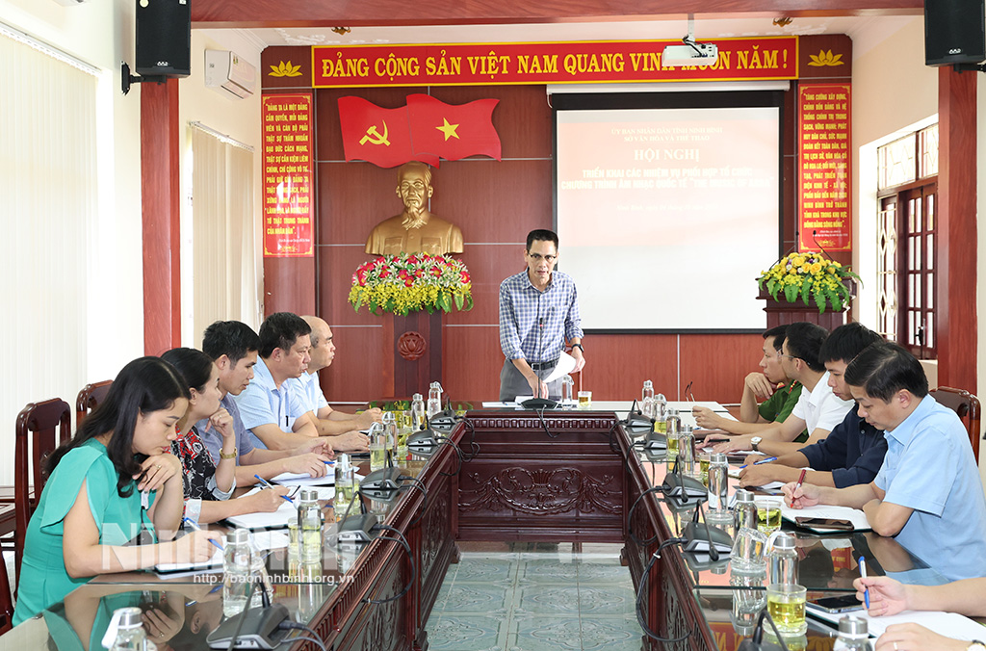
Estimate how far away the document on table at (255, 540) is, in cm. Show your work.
Opposite edges: (160, 578), (286, 535)
Actual span: about 27.3 cm
Span in pixels = sqrt((286 - 160)^2 + (578 - 535)^2) = 133 px
Focal length: about 890 px
Distance from the camera = focal length * actual span / span in pixels = 890 * 27.3 / 133 = 182.7 cm
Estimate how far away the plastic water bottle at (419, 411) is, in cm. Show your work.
Opposite edges: (415, 393), (419, 430)
Actual span: about 16.2 cm
Span in pixels = sqrt((419 - 415)^2 + (430 - 393)^2) = 37 px
Distance from the camera = focal length * actual span / span in pixels = 890 * 16.2 / 37 = 389.7 cm
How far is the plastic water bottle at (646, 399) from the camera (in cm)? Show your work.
Opposite edges: (649, 379), (648, 417)
Actual span: about 18.1 cm
Span in pixels = sqrt((649 - 648)^2 + (417 - 379)^2) = 38 px
Distance from the camera = focal length * actual span / span in pixels = 890 * 18.1 / 38 = 423.9 cm
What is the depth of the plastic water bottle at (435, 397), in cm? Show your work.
Opposite edges: (435, 381), (433, 416)
Actual span: about 16.7 cm
Span in pixels = sqrt((435 - 433)^2 + (416 - 381)^2) = 35 px
Distance from the camera = focal length * actual span / span in pixels = 890 * 16.7 / 35 = 424.7 cm
